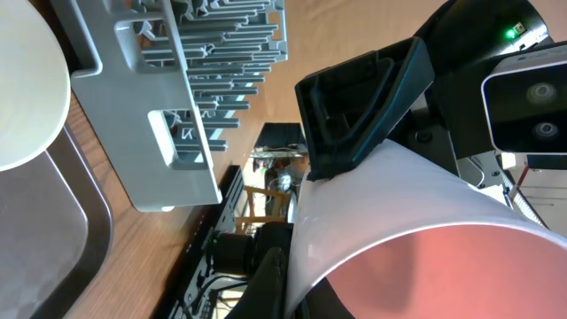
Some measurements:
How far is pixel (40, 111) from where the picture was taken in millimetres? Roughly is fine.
126 millimetres
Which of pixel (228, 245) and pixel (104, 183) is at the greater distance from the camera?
pixel (228, 245)
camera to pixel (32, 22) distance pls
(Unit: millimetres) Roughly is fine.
121 millimetres
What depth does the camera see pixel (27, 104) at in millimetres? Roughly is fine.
121 millimetres
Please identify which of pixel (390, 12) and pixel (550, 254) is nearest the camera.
pixel (550, 254)
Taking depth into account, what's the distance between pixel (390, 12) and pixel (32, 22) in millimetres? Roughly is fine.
766 millimetres
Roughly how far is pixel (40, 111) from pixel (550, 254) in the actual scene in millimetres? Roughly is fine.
191 millimetres
